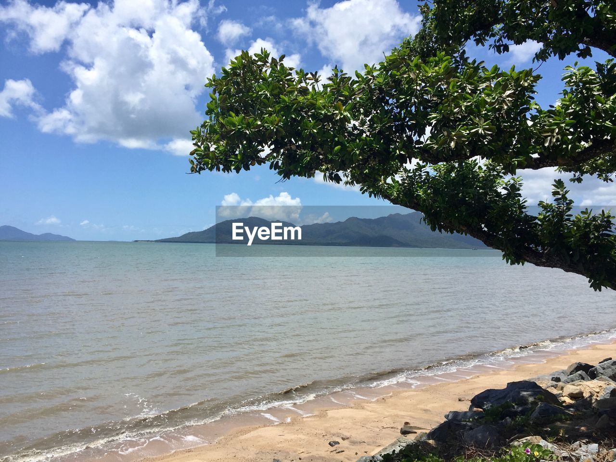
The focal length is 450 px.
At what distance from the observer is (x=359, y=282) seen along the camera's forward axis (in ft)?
125

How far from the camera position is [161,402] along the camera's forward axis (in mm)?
10531

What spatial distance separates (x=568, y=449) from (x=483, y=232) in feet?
9.46

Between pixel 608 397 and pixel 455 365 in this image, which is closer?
pixel 608 397

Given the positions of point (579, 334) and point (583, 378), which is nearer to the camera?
point (583, 378)

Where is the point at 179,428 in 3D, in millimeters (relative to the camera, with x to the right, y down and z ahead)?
(-2623, 4025, 9203)

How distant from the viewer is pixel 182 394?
1102 centimetres

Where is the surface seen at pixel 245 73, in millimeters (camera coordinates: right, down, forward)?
(-834, -2109, 6043)

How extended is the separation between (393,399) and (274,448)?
3888 millimetres

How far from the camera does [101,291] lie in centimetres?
2934

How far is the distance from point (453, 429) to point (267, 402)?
17.4ft

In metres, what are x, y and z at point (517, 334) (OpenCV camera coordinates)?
(8.87, 4.37, 19.11)

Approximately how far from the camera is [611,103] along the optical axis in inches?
191

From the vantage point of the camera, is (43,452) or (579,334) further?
(579,334)

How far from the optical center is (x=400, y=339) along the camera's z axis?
17.1m

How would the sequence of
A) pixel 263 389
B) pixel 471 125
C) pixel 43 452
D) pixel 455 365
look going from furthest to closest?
pixel 455 365 > pixel 263 389 > pixel 43 452 > pixel 471 125

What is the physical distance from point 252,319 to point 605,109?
1714 cm

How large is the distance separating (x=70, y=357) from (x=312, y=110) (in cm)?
1220

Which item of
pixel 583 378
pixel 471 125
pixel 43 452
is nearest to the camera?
pixel 471 125

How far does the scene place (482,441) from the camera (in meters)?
5.78

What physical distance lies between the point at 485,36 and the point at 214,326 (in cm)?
1470

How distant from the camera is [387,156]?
5367mm

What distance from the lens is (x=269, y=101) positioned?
5473 millimetres
